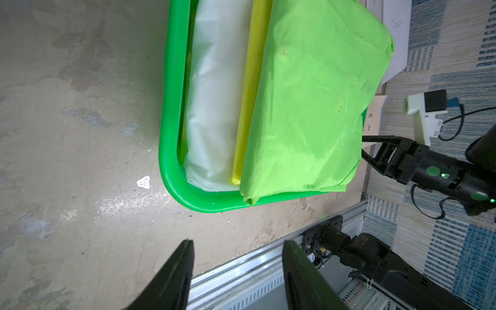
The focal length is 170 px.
fingers to the bright green basket at 197,199 forward along the gripper's axis: 70 mm
the bright green basket at 197,199 lateral position vs fingertips: left: 45 mm
